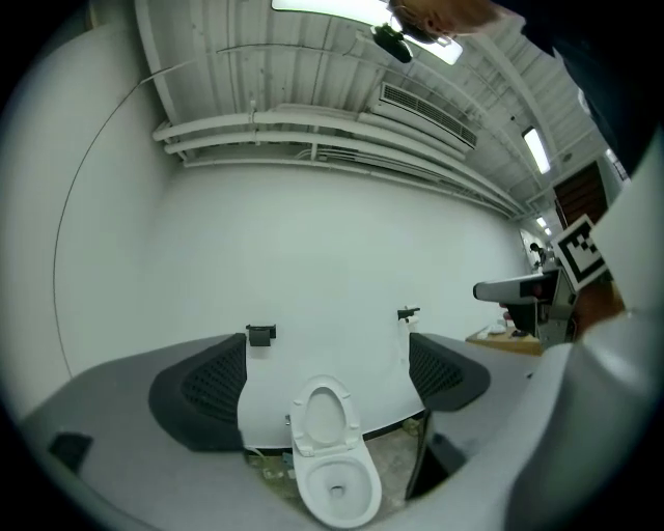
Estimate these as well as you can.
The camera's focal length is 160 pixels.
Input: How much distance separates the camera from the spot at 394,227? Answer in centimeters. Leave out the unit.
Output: 141
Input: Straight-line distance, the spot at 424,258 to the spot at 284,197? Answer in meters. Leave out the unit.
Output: 1.43
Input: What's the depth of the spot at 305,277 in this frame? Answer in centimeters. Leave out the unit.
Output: 111
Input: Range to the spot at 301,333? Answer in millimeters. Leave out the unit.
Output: 996
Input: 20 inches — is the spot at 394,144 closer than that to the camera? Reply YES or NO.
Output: NO
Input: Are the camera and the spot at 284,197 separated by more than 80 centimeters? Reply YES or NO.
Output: YES
